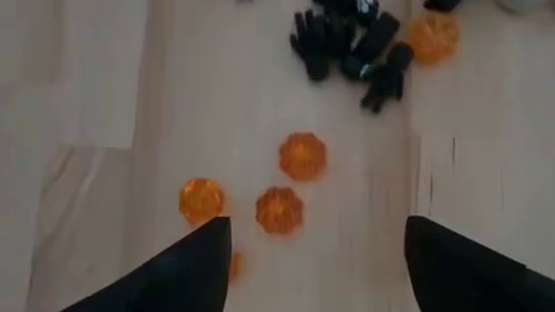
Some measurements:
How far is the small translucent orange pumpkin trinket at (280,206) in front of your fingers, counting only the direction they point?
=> 7.4cm
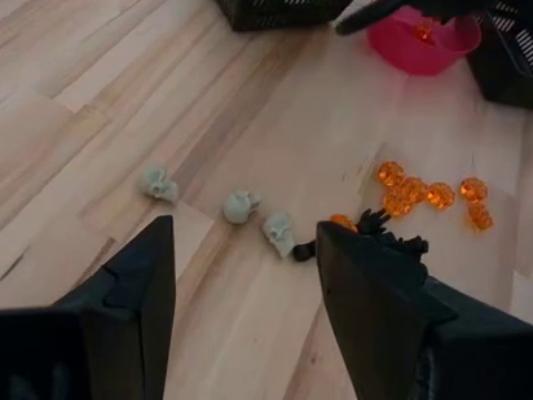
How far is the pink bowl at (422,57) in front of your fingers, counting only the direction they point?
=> 35.5cm
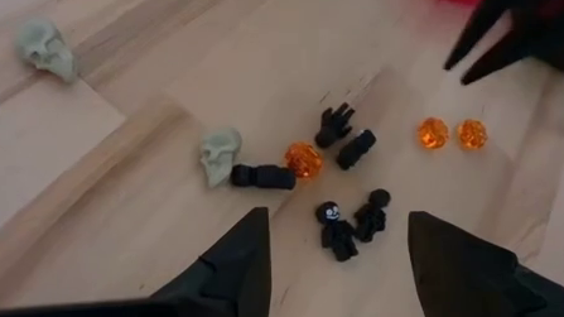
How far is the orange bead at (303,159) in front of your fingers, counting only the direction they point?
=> 12.8cm
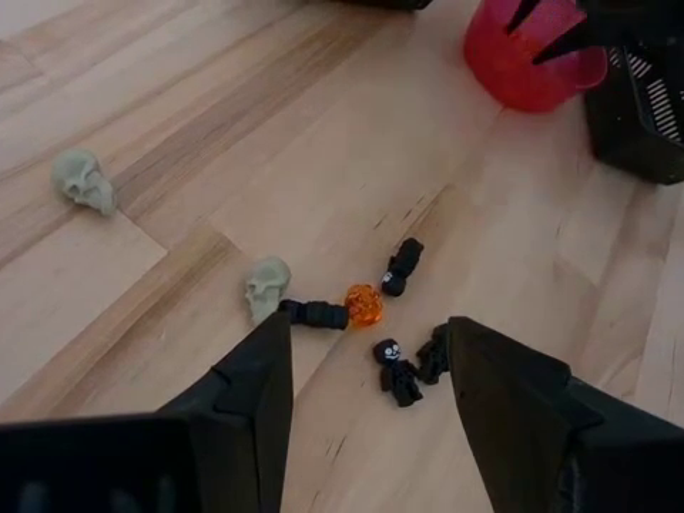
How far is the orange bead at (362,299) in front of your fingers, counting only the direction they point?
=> 12.6cm
